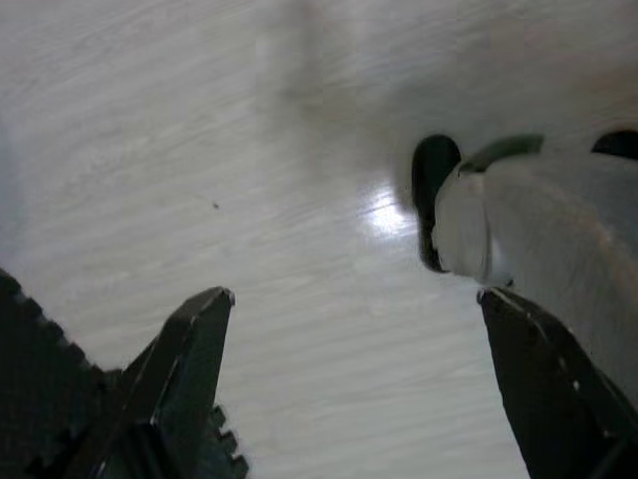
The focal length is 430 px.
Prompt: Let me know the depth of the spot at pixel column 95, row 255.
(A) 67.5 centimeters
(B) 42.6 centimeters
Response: A

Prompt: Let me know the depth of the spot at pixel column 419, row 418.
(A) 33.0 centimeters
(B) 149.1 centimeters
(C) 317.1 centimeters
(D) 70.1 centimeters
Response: D

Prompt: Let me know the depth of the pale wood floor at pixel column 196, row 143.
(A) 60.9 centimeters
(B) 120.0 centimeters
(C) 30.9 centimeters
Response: A

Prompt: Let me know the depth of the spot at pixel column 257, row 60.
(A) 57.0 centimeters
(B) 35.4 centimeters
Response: A

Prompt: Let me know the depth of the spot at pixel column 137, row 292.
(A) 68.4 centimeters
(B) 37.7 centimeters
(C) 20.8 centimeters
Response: A

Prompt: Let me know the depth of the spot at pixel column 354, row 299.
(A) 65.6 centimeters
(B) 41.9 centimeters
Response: A

